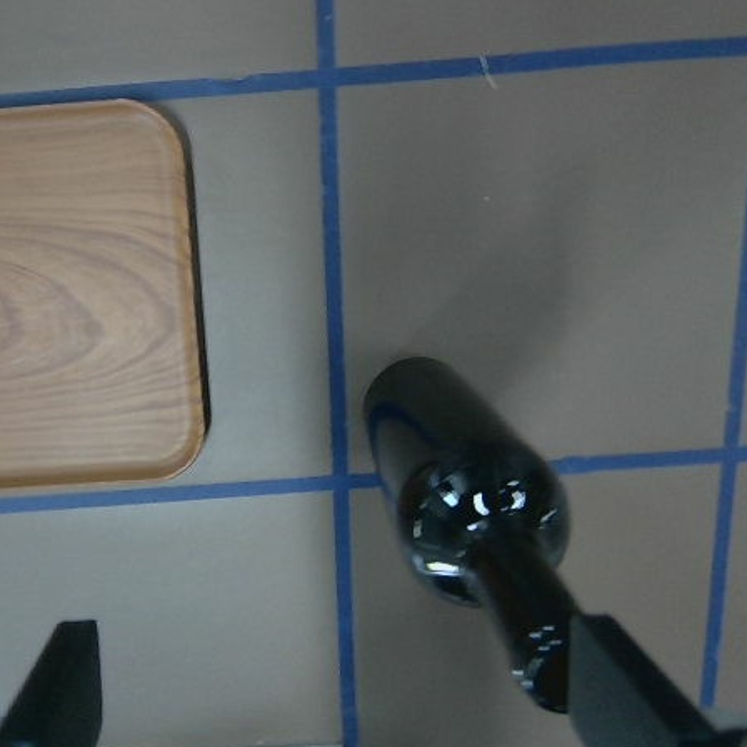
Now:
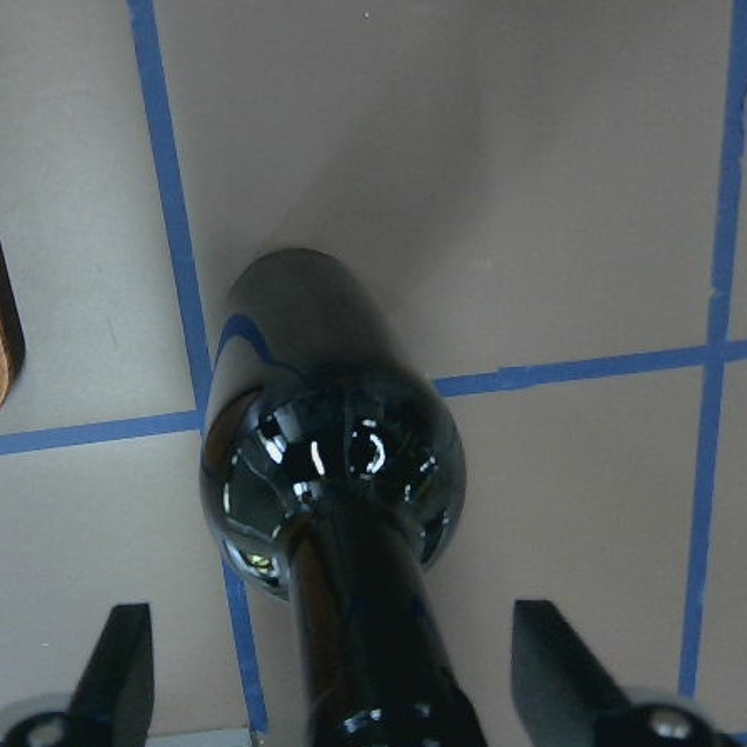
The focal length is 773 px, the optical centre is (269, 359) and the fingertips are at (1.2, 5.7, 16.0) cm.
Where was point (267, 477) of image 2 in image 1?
[446, 517]
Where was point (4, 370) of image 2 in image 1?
[199, 435]
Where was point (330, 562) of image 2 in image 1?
[503, 567]
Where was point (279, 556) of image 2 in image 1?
[463, 564]
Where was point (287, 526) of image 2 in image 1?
[470, 547]
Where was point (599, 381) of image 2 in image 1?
[640, 470]
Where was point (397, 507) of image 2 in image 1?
[536, 533]
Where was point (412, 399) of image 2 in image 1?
[538, 468]
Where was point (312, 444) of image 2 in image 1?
[476, 496]
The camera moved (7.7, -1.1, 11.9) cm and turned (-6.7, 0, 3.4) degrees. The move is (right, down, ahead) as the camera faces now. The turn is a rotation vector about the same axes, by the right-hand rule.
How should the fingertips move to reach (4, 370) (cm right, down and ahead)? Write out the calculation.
Same point in image 1: (199, 435)
Lens distortion: small
With the camera's turn undone = (199, 435) rotated by (6.7, 0, -3.4) degrees = (201, 348)
Disparity in x = 201 - 4 = 197 px
Pixels from centre = 201 - 269 = -68 px
Depth = (focal length × move right - pixels from centre × move ahead) / disparity = (773 × 7.7 - (-68) × 11.9) / 197 = (5952.1 - (-809.2)) / 197 = 6761.3 / 197 = 34.3 cm
Right of the camera = (x - centre x) × depth / focal length = (4 - 269) × 34.3 / 773 = -11.8 cm
Down from the camera = (y - centre y) × depth / focal length = (370 - 359) × 34.3 / 773 = 0.5 cm
From the fingertips = (right, down, depth) - fingertips = (-11.8, 0.5, 34.3) - (1.2, 5.7, 16.0) = (-13.0, -5.2, 18.3) cm
If I closed now, would that point be between the fingertips? no
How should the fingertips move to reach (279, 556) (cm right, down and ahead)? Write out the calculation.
Same point in image 1: (463, 564)
Lens distortion: small
With the camera's turn undone = (463, 564) rotated by (6.7, 0, -3.4) degrees = (468, 458)
Disparity in x = 468 - 279 = 189 px
Pixels from centre = 468 - 269 = 199 px
Depth = (focal length × move right - pixels from centre × move ahead) / disparity = (773 × 7.7 - 199 × 11.9) / 189 = (5952.1 - 2368.1) / 189 = 3584 / 189 = 19.0 cm
Right of the camera = (x - centre x) × depth / focal length = (279 - 269) × 19.0 / 773 = 0.2 cm
Down from the camera = (y - centre y) × depth / focal length = (556 - 359) × 19.0 / 773 = 4.8 cm
From the fingertips = (right, down, depth) - fingertips = (0.2, 4.8, 19.0) - (1.2, 5.7, 16.0) = (-1.0, -0.9, 3.0) cm
If I closed now, would that point be between the fingertips? no
